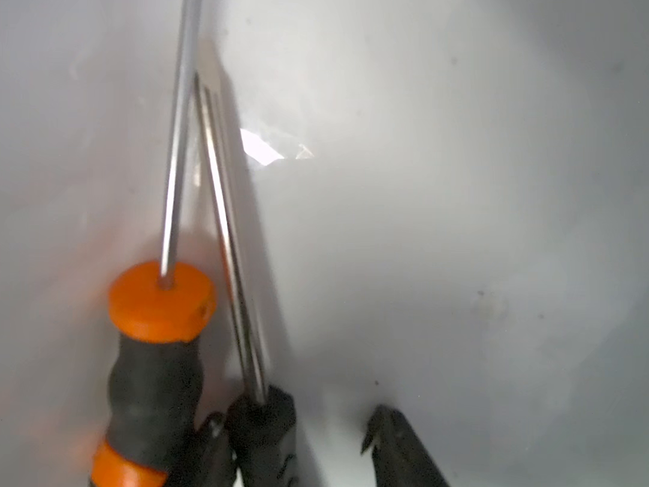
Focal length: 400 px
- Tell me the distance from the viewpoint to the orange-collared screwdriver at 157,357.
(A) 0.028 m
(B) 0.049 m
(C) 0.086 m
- (C) 0.086 m
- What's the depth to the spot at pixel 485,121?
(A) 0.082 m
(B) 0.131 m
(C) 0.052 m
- (A) 0.082 m
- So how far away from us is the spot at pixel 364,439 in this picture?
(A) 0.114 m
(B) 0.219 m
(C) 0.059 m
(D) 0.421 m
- (A) 0.114 m
